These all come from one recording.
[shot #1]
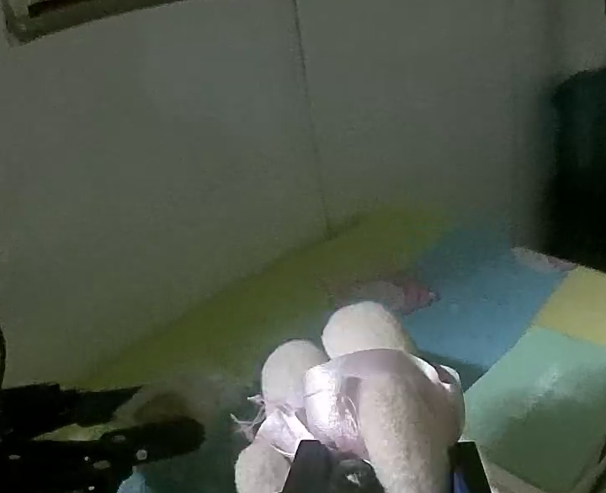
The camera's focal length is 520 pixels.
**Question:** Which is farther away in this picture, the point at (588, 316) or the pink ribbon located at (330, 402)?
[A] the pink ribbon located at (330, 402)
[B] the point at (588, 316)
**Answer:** [B]

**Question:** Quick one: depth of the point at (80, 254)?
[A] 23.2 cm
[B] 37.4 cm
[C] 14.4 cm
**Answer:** [B]

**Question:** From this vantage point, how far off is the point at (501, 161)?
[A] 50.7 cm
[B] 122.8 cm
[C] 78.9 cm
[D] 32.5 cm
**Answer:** [C]

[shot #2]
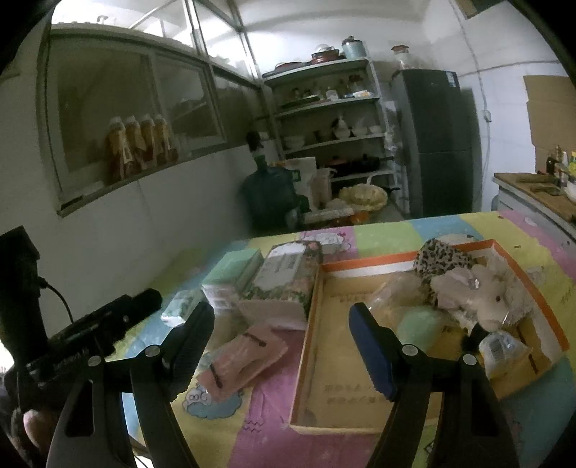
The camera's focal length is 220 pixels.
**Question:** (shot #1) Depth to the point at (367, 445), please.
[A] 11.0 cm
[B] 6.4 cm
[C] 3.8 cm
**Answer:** [A]

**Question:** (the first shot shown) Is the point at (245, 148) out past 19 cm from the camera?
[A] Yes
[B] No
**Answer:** [A]

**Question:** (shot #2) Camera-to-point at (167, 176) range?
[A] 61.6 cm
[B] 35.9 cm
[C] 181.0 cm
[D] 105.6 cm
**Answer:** [A]

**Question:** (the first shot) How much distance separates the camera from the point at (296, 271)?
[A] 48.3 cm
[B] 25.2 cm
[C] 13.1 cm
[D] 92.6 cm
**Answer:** [A]

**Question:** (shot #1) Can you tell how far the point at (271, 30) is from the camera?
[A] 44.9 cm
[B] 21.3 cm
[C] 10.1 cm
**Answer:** [A]

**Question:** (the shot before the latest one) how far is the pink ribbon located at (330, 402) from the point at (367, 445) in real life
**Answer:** 1.4 cm

